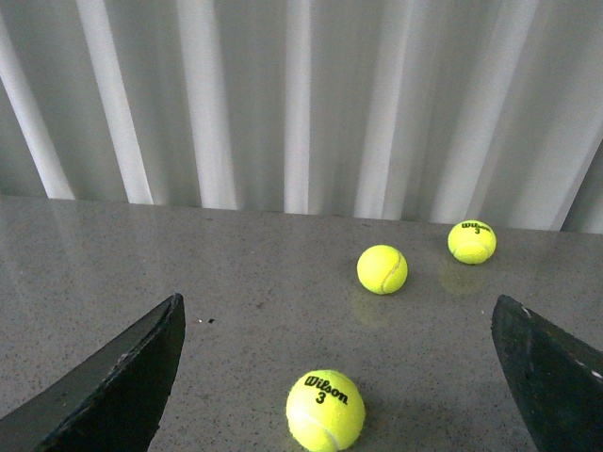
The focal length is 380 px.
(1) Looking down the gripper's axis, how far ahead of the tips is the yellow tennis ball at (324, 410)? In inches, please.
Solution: 4.5 in
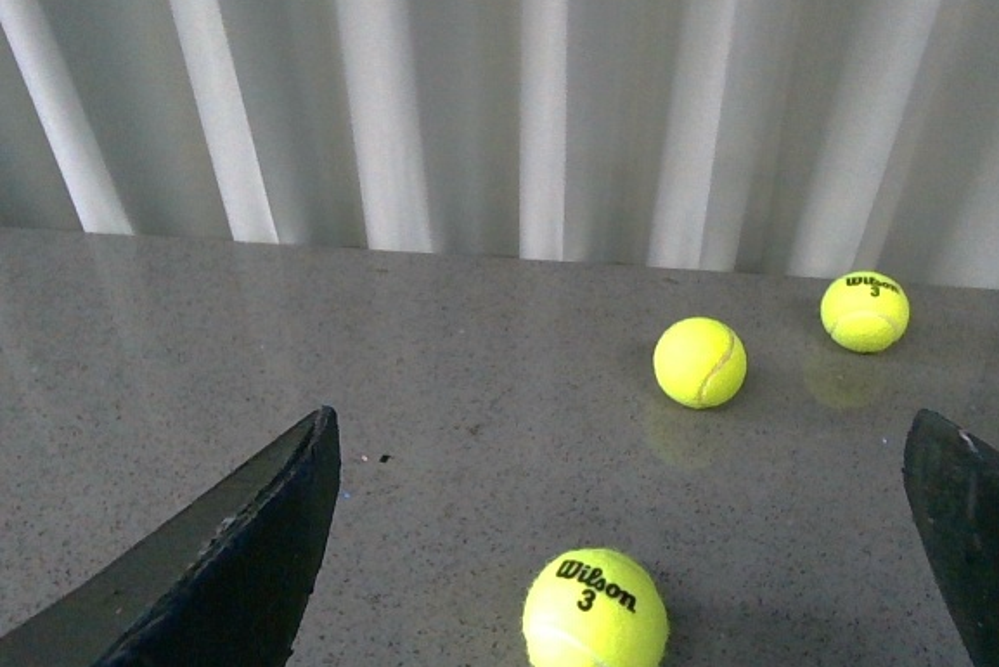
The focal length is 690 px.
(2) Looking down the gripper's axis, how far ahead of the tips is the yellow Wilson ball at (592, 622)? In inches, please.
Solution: 4.4 in
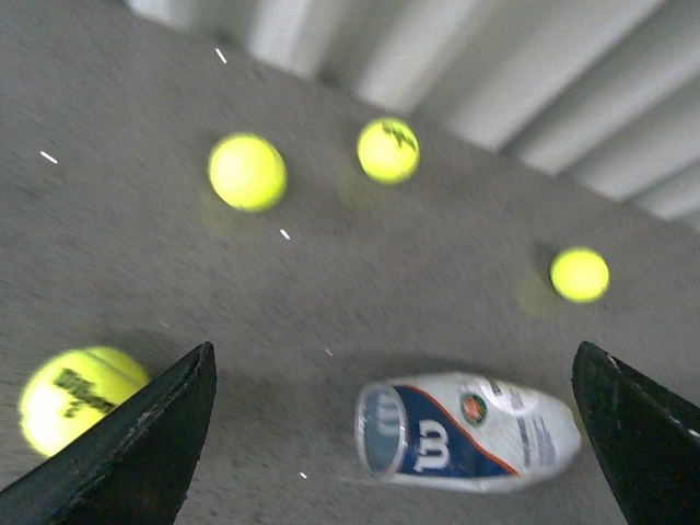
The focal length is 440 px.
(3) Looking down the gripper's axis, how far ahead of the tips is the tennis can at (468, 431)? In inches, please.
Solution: 6.0 in
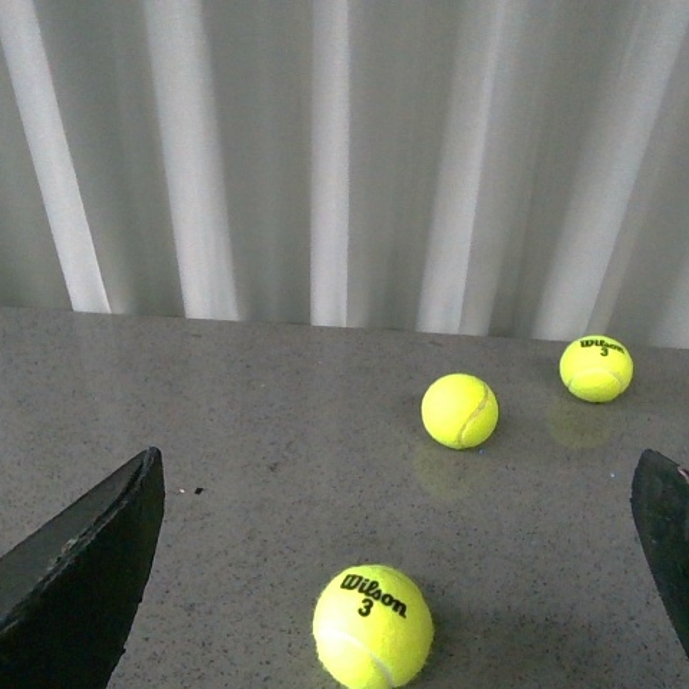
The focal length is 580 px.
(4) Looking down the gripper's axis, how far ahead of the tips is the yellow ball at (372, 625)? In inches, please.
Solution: 4.4 in
